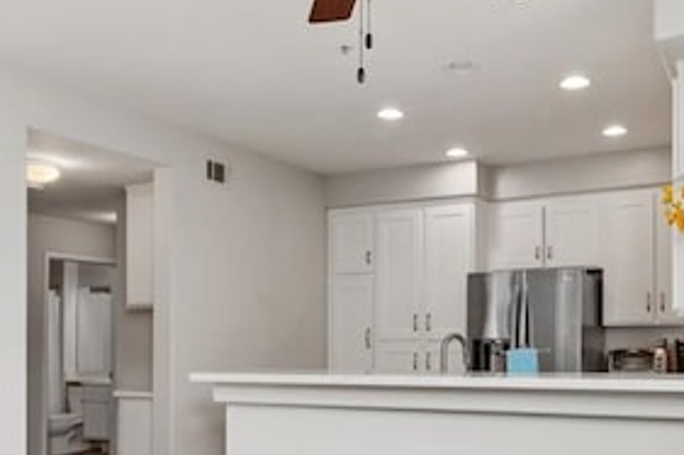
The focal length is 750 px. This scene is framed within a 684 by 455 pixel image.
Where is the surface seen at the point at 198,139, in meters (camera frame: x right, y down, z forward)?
(-0.96, -0.57, 5.54)

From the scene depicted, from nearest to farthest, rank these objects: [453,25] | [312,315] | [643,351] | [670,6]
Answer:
[670,6]
[453,25]
[643,351]
[312,315]

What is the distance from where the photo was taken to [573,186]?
5.88 m

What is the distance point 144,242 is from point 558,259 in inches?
123

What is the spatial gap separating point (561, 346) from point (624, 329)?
29.1 inches

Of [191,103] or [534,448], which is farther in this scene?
[191,103]

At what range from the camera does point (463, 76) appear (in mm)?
4195

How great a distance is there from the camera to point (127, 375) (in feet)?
19.8

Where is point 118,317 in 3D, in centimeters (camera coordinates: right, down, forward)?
(-175, 75, 626)

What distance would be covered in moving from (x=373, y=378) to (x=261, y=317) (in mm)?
2773

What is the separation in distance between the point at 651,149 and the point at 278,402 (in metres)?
3.55

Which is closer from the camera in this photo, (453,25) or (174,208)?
(453,25)

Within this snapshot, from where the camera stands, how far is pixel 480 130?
5262mm

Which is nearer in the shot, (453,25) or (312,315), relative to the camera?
(453,25)

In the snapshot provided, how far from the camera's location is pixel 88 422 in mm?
8670

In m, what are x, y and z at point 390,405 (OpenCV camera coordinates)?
(0.22, 0.79, 3.27)

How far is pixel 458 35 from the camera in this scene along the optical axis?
363cm

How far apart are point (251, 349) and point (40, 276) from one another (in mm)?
2514

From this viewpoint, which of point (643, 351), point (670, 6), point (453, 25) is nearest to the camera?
point (670, 6)

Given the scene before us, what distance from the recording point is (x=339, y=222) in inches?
264

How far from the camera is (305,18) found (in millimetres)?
3561

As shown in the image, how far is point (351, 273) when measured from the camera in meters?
6.59

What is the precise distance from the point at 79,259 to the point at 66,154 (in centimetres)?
268
